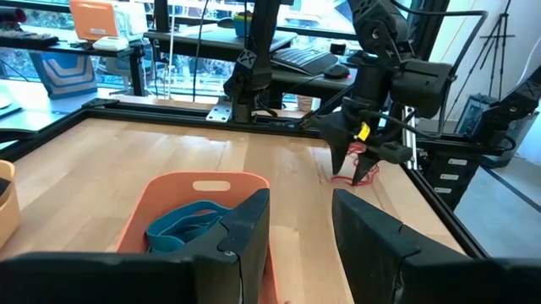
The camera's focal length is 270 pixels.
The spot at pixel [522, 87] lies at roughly 56.0 cm from the camera.
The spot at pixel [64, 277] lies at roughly 3.4 cm from the camera.
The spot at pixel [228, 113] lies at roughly 67.7 cm from the camera.
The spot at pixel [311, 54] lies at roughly 110.6 cm from the camera.
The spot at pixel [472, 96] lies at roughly 268.4 cm from the camera.
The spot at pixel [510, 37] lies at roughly 291.3 cm from the camera.
